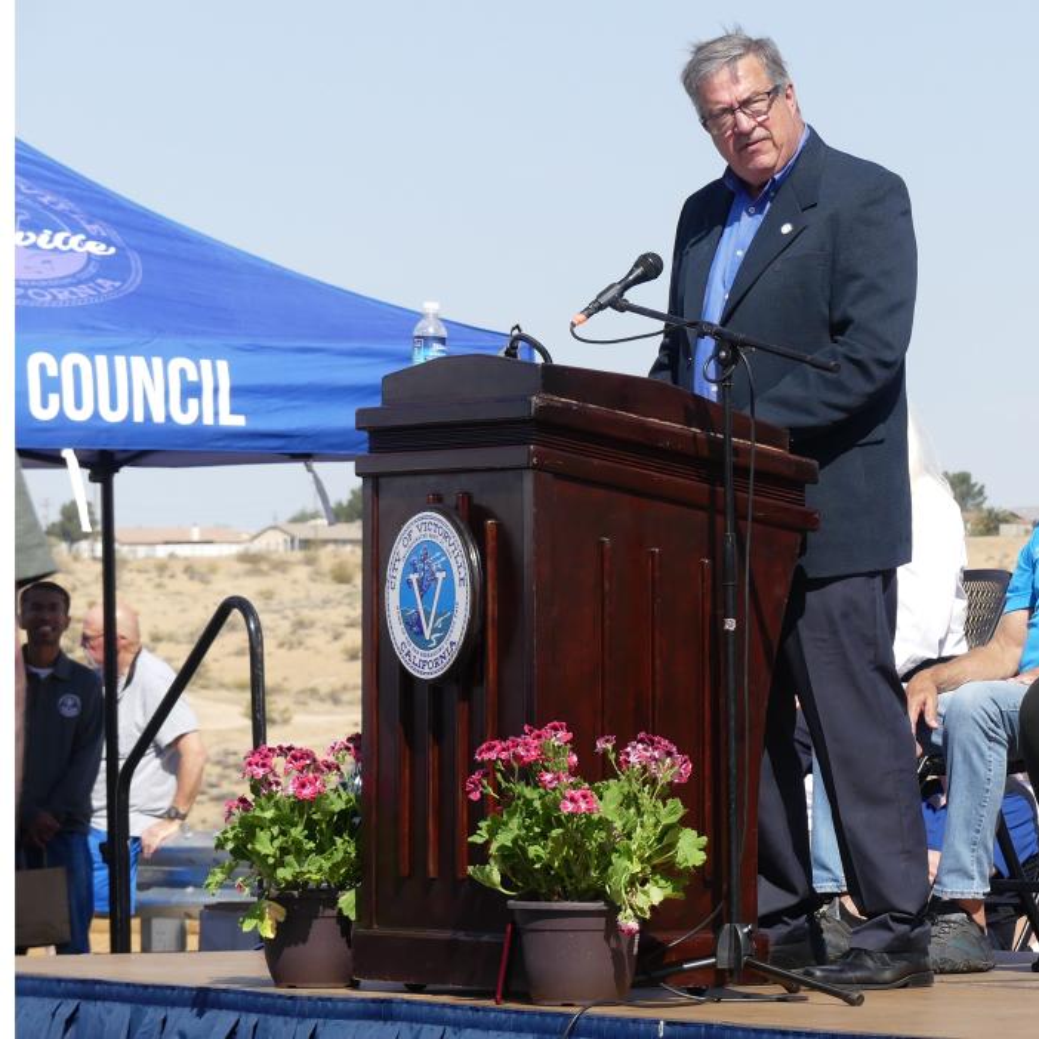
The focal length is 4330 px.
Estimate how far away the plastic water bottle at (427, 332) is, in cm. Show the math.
Edge pixels: (429, 301), (429, 360)
True size across the line of sight ≈ 16.7 cm
Apparent size = 360 - 301 = 59 px
Distance = focal length × true size / apparent size = 4330 × 16.7 / 59 = 1225.6 cm
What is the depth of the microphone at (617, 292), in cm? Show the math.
Edge pixels: (575, 327), (656, 253)
True size across the line of sight ≈ 21.2 cm
Apparent size = √((656 - 575)² + (327 - 253)²) = 110 px
Distance = focal length × true size / apparent size = 4330 × 21.2 / 110 = 834.5 cm
